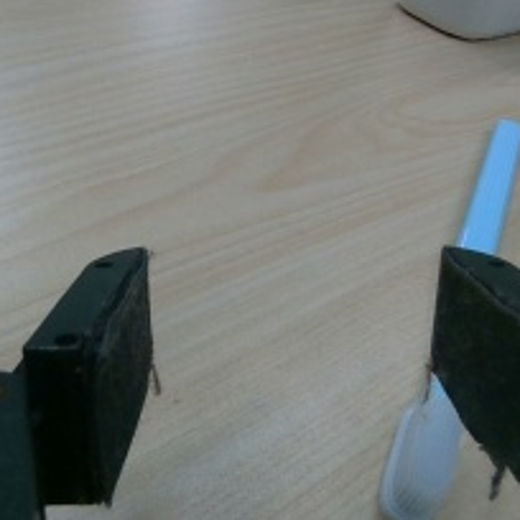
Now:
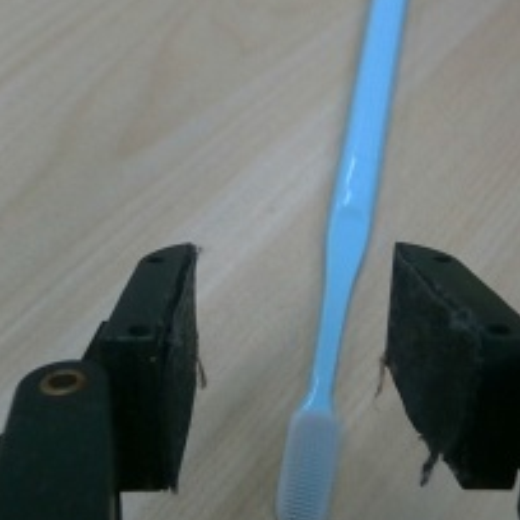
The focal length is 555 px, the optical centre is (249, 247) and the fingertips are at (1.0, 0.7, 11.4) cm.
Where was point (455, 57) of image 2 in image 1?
out of view
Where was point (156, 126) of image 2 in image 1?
[301, 177]
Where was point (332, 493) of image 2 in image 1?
[445, 499]
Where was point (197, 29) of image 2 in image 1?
[343, 127]
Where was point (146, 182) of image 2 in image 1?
[286, 210]
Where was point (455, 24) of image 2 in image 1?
out of view
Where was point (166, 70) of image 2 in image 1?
[315, 145]
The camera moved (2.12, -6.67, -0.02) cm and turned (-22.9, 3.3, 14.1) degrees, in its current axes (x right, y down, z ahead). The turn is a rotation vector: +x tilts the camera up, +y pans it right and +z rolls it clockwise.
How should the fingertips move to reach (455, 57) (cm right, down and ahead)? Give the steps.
Same point in image 1: out of view, so can't triangulate
Depth ≈ 19.5 cm
Right of the camera = (x - centre x) × depth / focal length = (455 - 249) × 19.5 / 555 = 7.2 cm
Down from the camera = (y - centre y) × depth / focal length = (57 - 247) × 19.5 / 555 = -6.7 cm
Offset = (right, down, depth) - fingertips = (7.2, -6.7, 19.5) - (1.0, 0.7, 11.4) = (6.2, -7.4, 8.1) cm
Between the fingers? no
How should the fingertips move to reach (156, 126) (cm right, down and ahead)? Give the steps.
Same point in image 1: (301, 177)
Lens distortion: small
Corrected for the turn = (301, 177) rotated by (22.9, -3.3, -14.1) degrees = (223, -80)
Parallax in y = -80 - 126 = -206 px
Pixels from centre = -80 - 247 = -327 px
Depth = (focal length × move down - pixels from centre × move ahead) / parallax = (555 × (-6.67) - (-327) × (-0.02)) / (-206) = (-3701.85 - 6.54) / (-206) = -3708.39 / (-206) = 18.0 cm
Right of the camera = (x - centre x) × depth / focal length = (156 - 249) × 18.0 / 555 = -3.0 cm
Down from the camera = (y - centre y) × depth / focal length = (126 - 247) × 18.0 / 555 = -3.9 cm
Offset = (right, down, depth) - fingertips = (-3.0, -3.9, 18.0) - (1.0, 0.7, 11.4) = (-4.0, -4.6, 6.6) cm
Between the fingers? no
